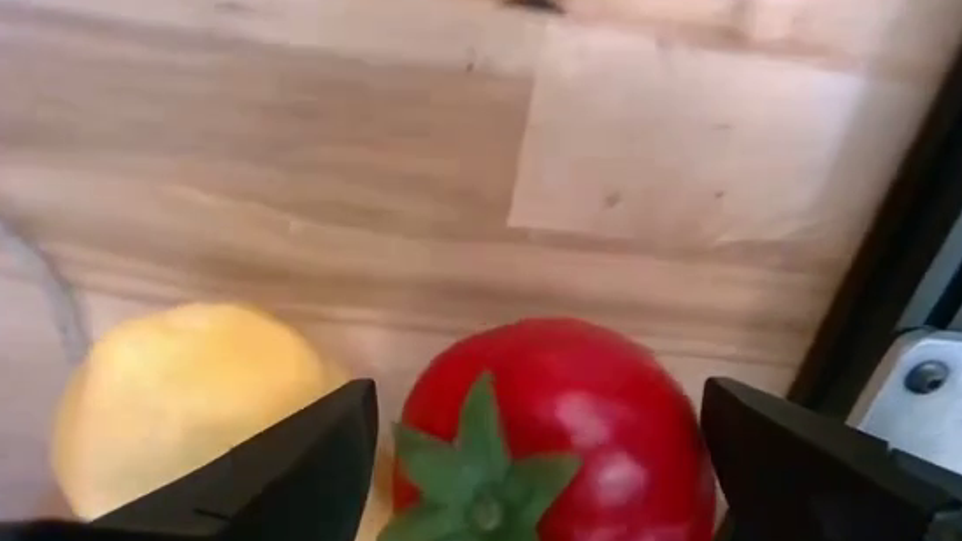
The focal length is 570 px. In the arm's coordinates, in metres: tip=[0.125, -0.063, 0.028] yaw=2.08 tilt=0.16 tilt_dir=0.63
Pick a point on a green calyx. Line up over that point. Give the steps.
Green calyx: at (557, 471)
Spot straight below the gripper: (551, 403)
Gap right in the image ≈ -0.001 m
Gap up in the image ≈ 0.000 m
Image right, in the arm's axes = (cos(yaw), sin(yaw)) = (cos(2.08), sin(2.08)) = (-0.487, 0.873)
Image up, in the arm's axes = (-sin(yaw), cos(yaw)) = (-0.873, -0.487)
Move = gap right * image right + gap up * image up = -0.001 * (-0.487, 0.873) + 0.000 * (-0.873, -0.487) = (0.000, -0.001) m
Goal = tip + move = (0.125, -0.063) + (0.000, -0.001) = (0.125, -0.064) m
Distance to move = sqrt(0.000^2 + (-0.001)^2) = 0.001 m
Lined up before moving (within 0.02 m)? 0.001 < 0.02, so yes
